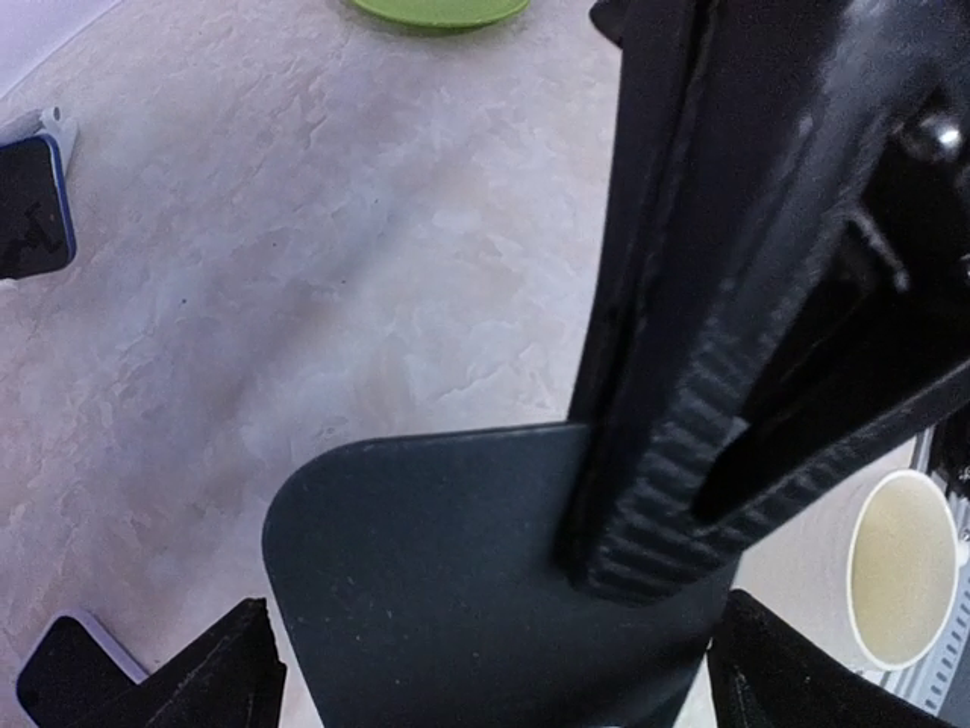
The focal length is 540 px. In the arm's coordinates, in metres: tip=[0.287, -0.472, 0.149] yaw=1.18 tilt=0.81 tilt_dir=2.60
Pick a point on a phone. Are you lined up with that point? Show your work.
Phone: at (38, 246)
Going straight down, the gripper lands at: (492, 629)
Offset right in the picture ≈ -0.211 m
Offset up in the picture ≈ 0.141 m
Picture right, in the arm's axes = (cos(yaw), sin(yaw)) = (cos(1.18), sin(1.18)) = (0.381, 0.925)
Picture up, in the arm's axes = (-sin(yaw), cos(yaw)) = (-0.925, 0.381)
Move = offset right × picture right + offset up × picture up = -0.211 × (0.381, 0.925) + 0.141 × (-0.925, 0.381) = (-0.211, -0.141) m
New position = tip + move = (0.287, -0.472) + (-0.211, -0.141) = (0.076, -0.613) m
Distance to move = √((-0.211)² + (-0.141)²) = 0.254 m
Lined up (within 0.02 m)? 0.254 ≥ 0.02, so no
